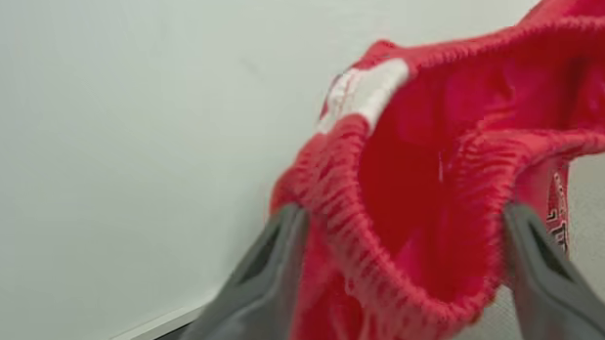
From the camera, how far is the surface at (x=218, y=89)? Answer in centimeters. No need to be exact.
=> It's about 65 centimetres away.
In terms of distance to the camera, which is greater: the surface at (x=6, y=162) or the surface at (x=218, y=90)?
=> The surface at (x=218, y=90) is the more distant one.
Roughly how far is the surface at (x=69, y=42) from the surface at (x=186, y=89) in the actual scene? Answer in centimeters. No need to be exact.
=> I'd say 14 centimetres.
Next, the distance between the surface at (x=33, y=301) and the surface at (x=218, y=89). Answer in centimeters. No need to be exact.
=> My estimate is 33 centimetres.
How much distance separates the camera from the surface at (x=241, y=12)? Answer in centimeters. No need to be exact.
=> Maybe 62 centimetres.
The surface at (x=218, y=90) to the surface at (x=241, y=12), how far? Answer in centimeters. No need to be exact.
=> The distance is about 10 centimetres.
